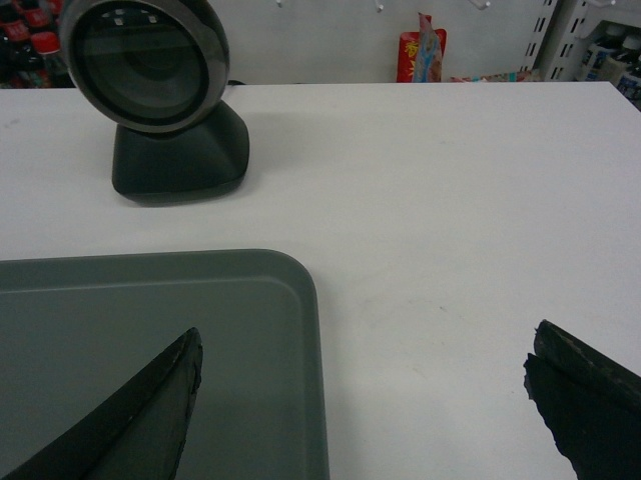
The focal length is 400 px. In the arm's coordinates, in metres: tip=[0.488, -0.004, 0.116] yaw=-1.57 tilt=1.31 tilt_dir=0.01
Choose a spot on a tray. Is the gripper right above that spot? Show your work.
Tray: pixel (85, 320)
Spot straight below the gripper: (351, 466)
Error right in the image ≈ -0.149 m
Error up in the image ≈ 0.071 m
Image right, in the arm's axes = (cos(yaw), sin(yaw)) = (cos(-1.57), sin(-1.57)) = (0.001, -1.000)
Image up, in the arm's axes = (-sin(yaw), cos(yaw)) = (1.000, 0.001)
Move = error right × image right + error up × image up = -0.149 × (0.001, -1.000) + 0.071 × (1.000, 0.001) = (0.071, 0.149) m
Target = tip + move = (0.488, -0.004) + (0.071, 0.149) = (0.559, 0.145) m
Distance to move = √(0.071² + 0.149²) = 0.165 m
Lined up (within 0.02 m)? 0.165 ≥ 0.02, so no
